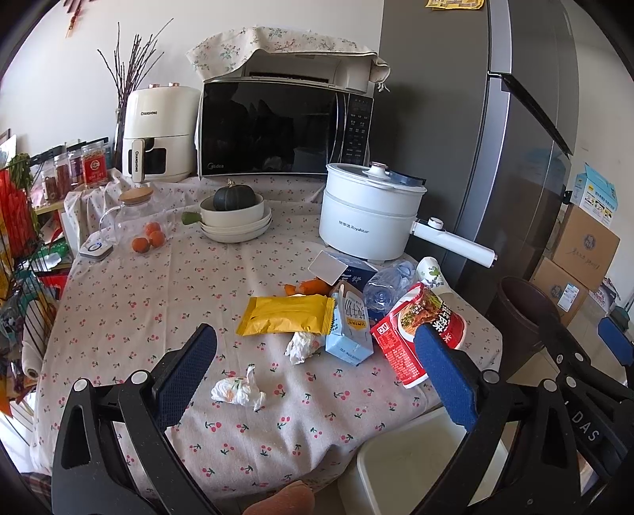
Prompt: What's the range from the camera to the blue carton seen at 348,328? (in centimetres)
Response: In camera coordinates, the blue carton seen at 348,328 has a depth of 29.1 centimetres.

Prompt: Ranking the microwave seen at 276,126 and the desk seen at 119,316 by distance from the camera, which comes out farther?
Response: Depth comparison of the microwave seen at 276,126 and the desk seen at 119,316: the farther is the microwave.

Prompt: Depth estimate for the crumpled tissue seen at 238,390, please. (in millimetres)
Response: The estimated depth of the crumpled tissue seen at 238,390 from the camera is 221 millimetres.

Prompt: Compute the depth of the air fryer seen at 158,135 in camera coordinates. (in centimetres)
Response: The air fryer seen at 158,135 sits 49.1 centimetres from the camera.

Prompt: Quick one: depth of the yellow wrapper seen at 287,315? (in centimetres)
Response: The range from the camera to the yellow wrapper seen at 287,315 is 30.1 centimetres.

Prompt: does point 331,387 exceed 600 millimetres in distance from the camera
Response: no

